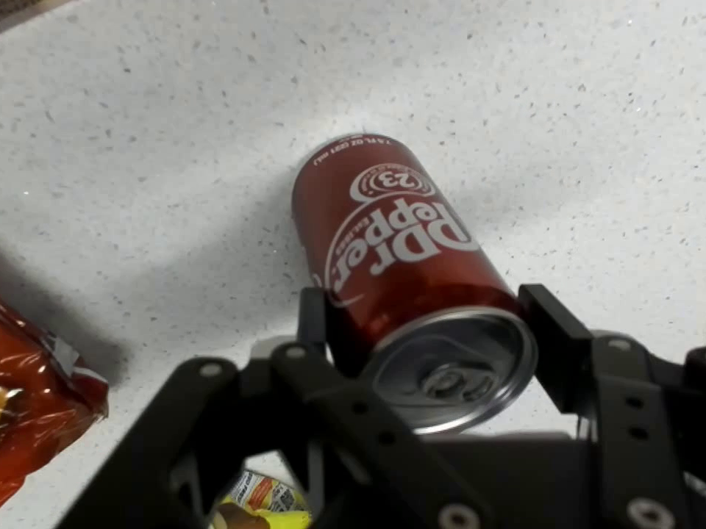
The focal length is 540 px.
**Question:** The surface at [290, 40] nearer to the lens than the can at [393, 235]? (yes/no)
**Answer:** no

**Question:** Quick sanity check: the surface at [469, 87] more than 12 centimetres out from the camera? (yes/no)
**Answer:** yes

